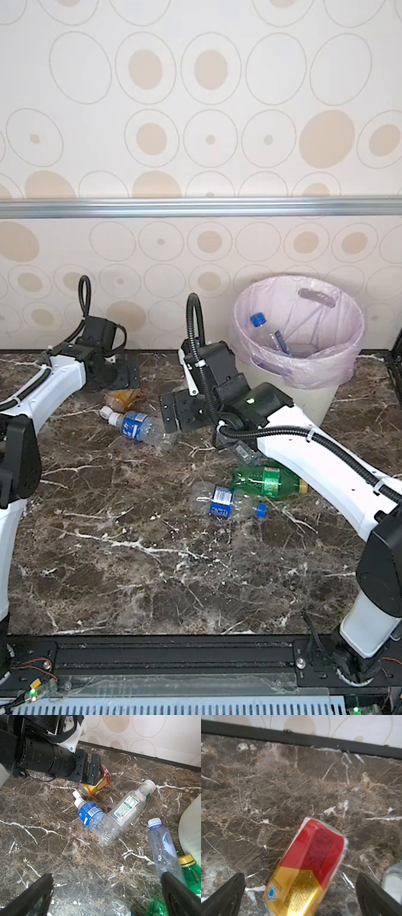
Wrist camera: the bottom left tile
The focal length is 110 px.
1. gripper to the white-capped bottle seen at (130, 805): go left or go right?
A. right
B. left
A
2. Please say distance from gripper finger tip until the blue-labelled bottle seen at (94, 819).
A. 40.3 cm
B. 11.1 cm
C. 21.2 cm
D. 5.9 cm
C
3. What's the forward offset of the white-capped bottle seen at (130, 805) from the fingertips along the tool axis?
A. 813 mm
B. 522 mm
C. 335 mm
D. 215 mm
D
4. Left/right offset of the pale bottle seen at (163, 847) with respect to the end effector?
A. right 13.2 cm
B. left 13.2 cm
A
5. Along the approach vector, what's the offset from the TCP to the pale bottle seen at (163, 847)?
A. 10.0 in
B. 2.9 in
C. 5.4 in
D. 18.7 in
C
